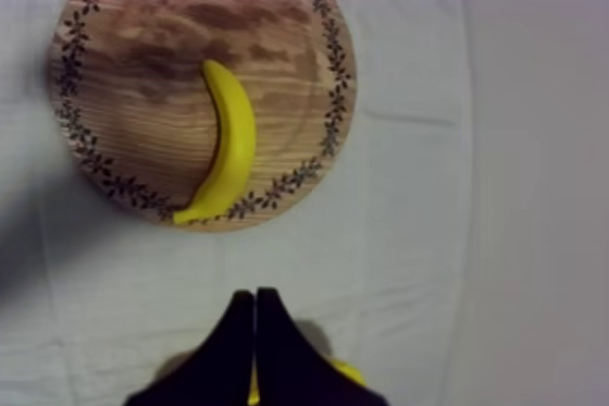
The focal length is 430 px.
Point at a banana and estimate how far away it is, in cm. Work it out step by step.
Location: (220, 191)
Endpoints: (207, 218), (234, 77)
Apparent span = √((234 − 207)² + (218 − 77)²) = 144 px
Physical span ≈ 12.6 cm
Distance from the camera = focal length × physical span ÷ apparent span = 430 × 12.6 ÷ 144 = 37.6 cm
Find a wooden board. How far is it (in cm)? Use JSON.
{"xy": [132, 45], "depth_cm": 34.1}
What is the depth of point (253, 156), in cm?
40.3
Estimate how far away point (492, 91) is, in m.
0.50
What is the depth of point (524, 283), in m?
0.49
